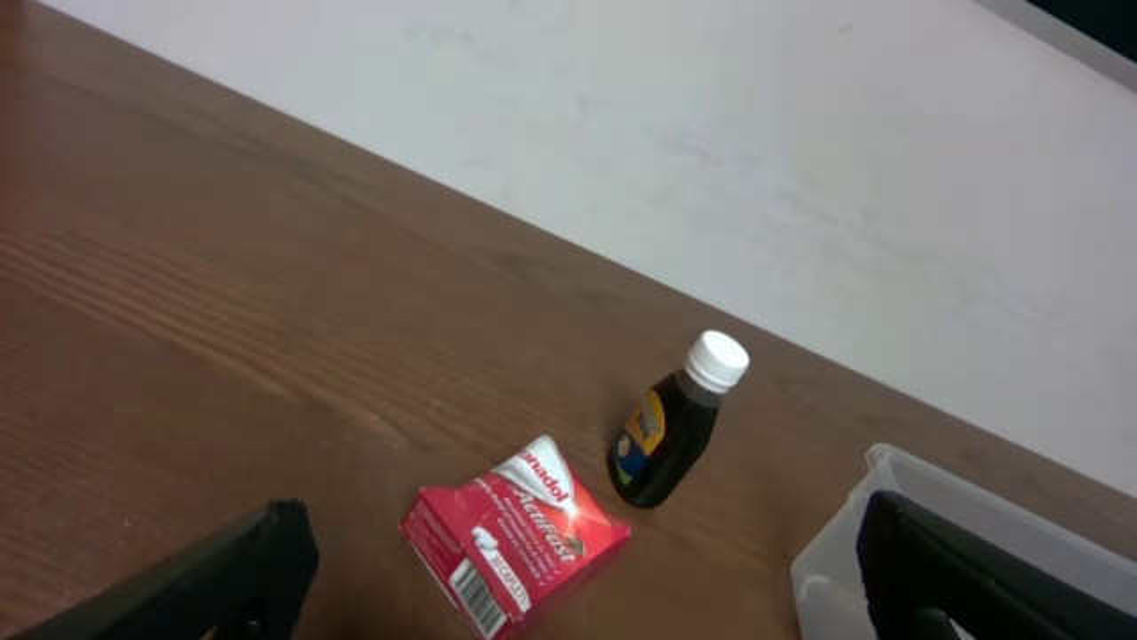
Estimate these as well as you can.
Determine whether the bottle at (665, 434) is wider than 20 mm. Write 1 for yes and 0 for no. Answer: 1
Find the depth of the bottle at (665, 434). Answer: About 32.2 cm.
